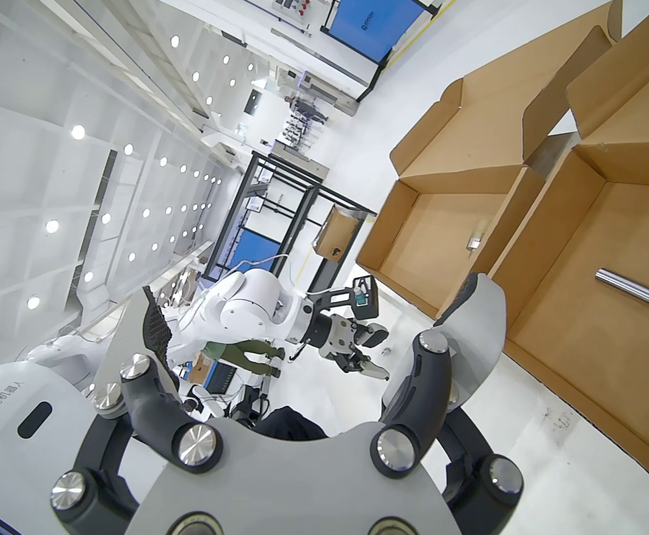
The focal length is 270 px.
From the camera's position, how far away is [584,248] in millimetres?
279

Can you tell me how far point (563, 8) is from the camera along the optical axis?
114.1 cm

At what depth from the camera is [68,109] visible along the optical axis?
2861 mm

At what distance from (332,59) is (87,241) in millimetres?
4661

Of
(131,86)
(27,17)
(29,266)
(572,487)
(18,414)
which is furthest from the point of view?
(131,86)

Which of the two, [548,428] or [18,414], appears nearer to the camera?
[548,428]

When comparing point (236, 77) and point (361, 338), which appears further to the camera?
point (236, 77)

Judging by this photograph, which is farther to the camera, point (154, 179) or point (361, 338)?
point (154, 179)

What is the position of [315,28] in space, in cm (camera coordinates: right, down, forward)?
(-13.7, -326.1, 344.6)

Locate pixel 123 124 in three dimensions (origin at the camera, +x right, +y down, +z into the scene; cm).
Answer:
(-306.8, -217.0, 371.7)

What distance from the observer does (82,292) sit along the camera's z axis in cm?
409.4

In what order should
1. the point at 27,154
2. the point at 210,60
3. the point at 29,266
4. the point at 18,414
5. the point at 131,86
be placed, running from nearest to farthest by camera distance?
the point at 18,414, the point at 27,154, the point at 29,266, the point at 131,86, the point at 210,60

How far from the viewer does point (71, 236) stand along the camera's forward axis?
11.665 ft

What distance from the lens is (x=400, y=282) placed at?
1.815ft

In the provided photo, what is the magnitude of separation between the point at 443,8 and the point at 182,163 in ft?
16.564

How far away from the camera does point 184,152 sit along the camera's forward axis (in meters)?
5.202

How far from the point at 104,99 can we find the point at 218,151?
2338 millimetres

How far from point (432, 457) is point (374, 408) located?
0.156 metres

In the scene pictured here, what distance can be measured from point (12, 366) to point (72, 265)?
4696 millimetres

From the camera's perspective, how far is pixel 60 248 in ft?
11.280

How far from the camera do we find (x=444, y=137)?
1.751 ft

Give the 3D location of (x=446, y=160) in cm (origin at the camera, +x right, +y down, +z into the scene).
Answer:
(20.9, -18.7, 47.0)

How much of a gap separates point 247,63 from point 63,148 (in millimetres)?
3599
